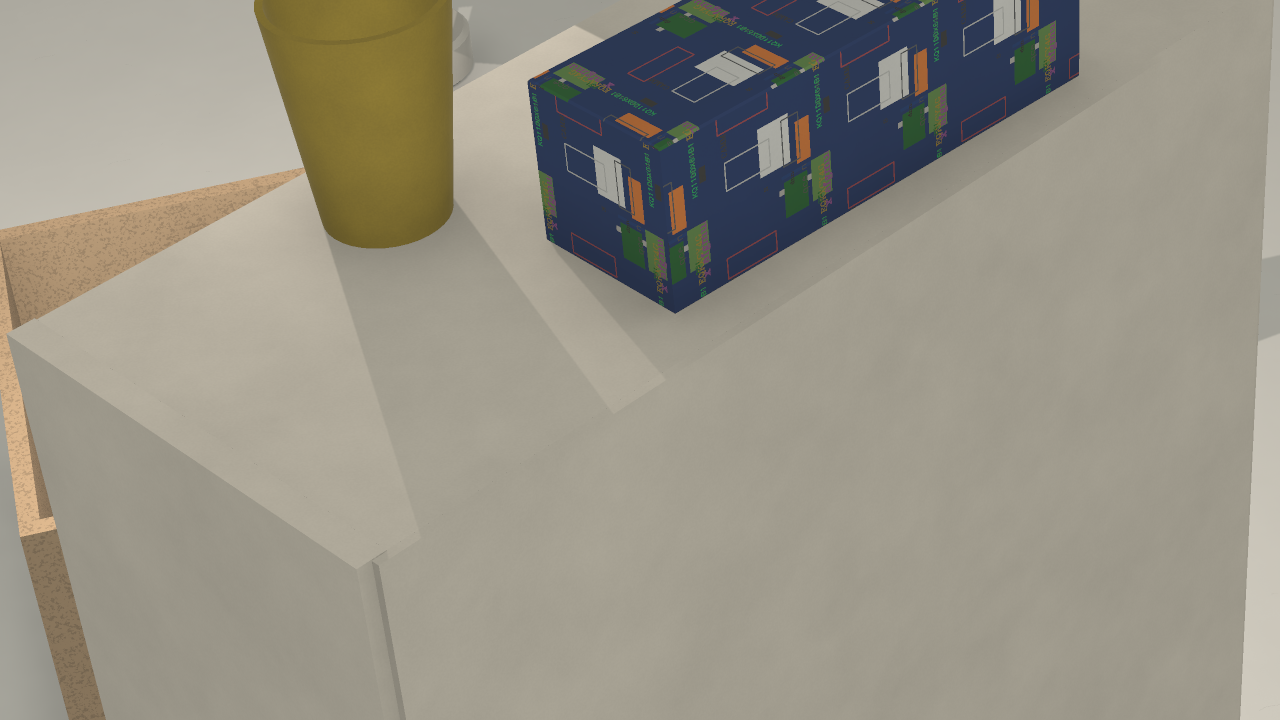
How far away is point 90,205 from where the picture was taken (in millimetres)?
2122

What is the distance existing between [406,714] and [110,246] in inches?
34.84

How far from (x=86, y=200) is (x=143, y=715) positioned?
3.441 feet

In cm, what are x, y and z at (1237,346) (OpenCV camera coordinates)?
(25.2, -0.6, 126.4)

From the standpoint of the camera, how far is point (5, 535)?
1.827 metres

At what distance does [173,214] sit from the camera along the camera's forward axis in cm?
180.1

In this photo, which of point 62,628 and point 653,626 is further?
point 62,628

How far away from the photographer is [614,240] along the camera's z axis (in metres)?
1.037

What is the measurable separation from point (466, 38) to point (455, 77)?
0.030 m

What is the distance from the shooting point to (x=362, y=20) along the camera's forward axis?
1.082 m

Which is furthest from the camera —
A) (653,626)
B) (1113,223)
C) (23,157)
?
(23,157)

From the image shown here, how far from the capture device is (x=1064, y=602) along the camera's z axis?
124.5cm

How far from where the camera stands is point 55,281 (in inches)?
71.13

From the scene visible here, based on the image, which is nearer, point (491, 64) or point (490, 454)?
point (490, 454)

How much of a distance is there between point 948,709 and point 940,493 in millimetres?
113

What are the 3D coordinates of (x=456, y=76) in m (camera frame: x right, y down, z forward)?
(-0.135, -0.209, 2.205)

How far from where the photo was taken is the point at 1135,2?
117.3cm
